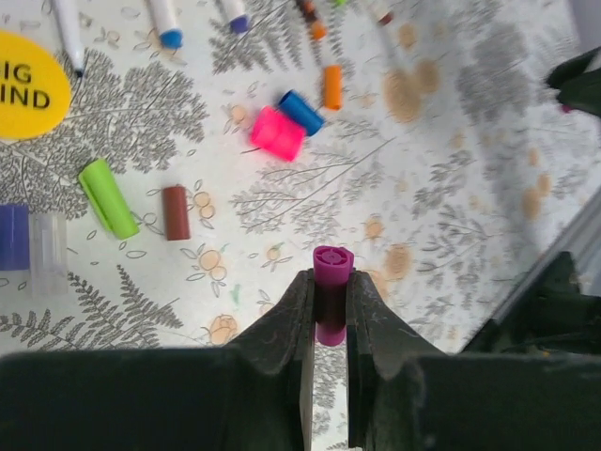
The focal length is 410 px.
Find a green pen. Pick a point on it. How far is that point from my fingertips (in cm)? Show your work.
Where the fingertips would meet: pixel (336, 280), depth ≈ 14.9 cm
Green pen: pixel (98, 180), depth ≈ 20.3 cm
Forward = object depth − fingertip depth = 20.3 − 14.9 = 5.4 cm
Right of the fingertips ≈ -12.1 cm
Down from the fingertips ≈ -4.3 cm
Distance = √(forward² + right² + down²) = √(5.4² + (-12.1)² + (-4.3)²) = 13.9 cm
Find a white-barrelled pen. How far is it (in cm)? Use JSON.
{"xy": [69, 23], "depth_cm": 20.0}
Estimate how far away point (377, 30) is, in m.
0.333
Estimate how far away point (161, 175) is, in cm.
23.0
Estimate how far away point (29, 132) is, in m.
0.190
